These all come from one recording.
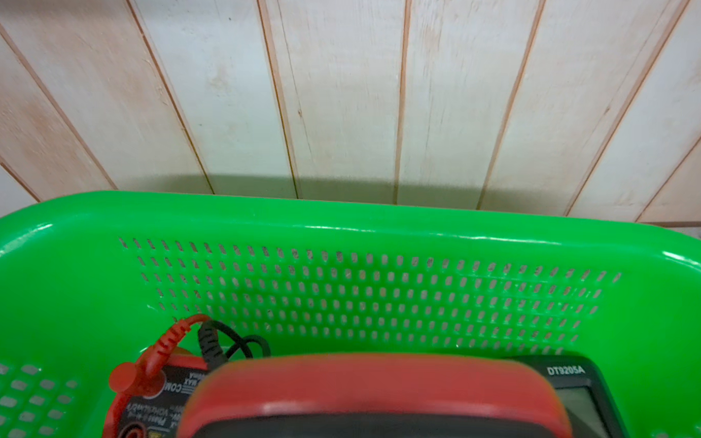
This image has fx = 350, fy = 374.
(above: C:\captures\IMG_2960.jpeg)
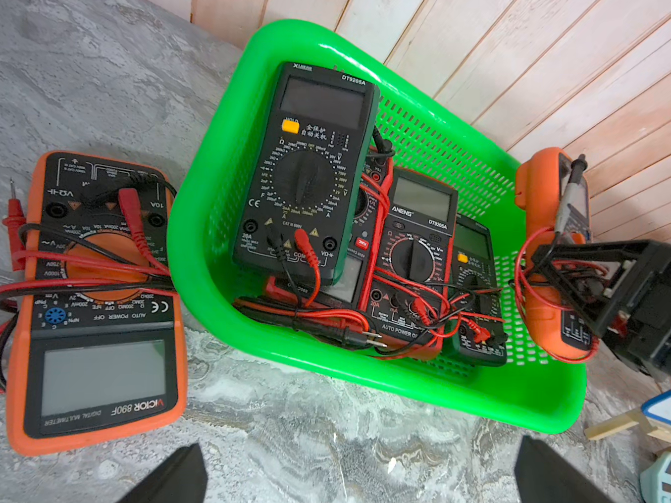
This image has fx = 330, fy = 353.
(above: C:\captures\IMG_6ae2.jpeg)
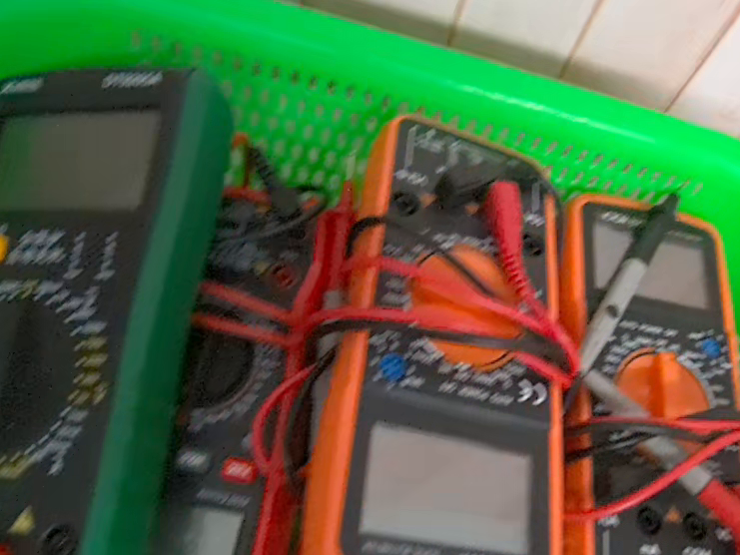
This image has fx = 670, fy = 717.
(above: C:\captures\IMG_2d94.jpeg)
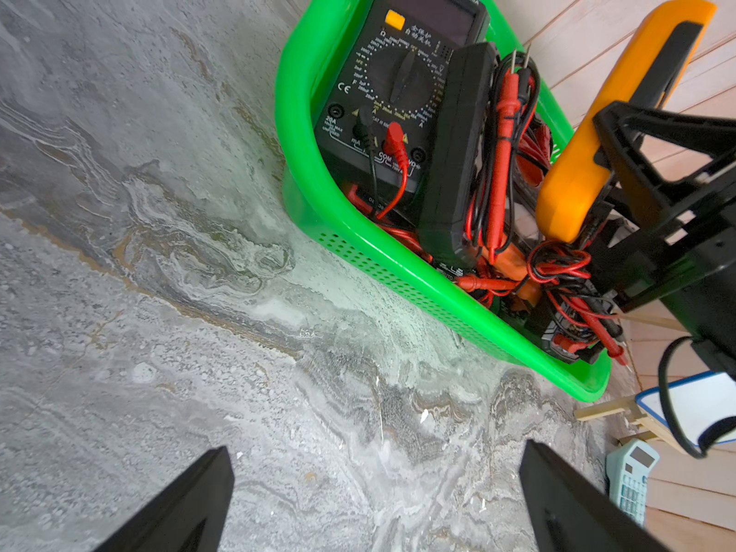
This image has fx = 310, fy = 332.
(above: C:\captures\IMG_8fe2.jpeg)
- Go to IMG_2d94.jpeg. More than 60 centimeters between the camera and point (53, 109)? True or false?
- false
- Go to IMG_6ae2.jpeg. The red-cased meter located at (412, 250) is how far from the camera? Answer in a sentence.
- The red-cased meter located at (412, 250) appears at a camera distance of 32.1 centimeters.
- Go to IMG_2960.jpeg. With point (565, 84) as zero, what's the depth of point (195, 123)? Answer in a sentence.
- Compared with point (565, 84), point (195, 123) is farther from the lens by 3.3 centimeters.
